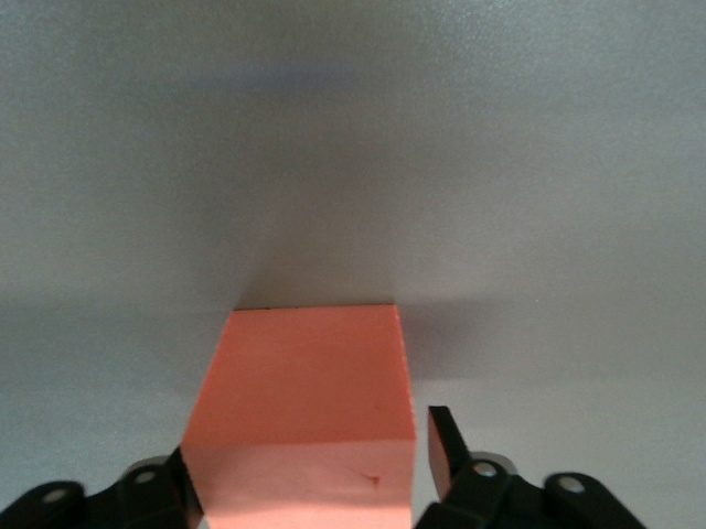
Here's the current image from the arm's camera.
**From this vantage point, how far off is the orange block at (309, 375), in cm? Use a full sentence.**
The picture puts the orange block at (309, 375) at a depth of 13.2 cm.

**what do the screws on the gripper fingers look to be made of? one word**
Metal

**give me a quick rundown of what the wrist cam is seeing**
An orange-red block sits at the bottom of the view, with black gripper fingers on either side of it. The surface behind it is plain grey, with soft shadows around the block. Nothing else is in view.

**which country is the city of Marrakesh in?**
Marrakesh is in Morocco.

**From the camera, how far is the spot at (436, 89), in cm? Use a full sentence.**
The spot at (436, 89) has a depth from the camera of 12.5 cm.

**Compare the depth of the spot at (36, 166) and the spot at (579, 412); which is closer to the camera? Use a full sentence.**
Weighing the spot at (36, 166) against the spot at (579, 412) for camera distance, the nearer is the spot at (36, 166).

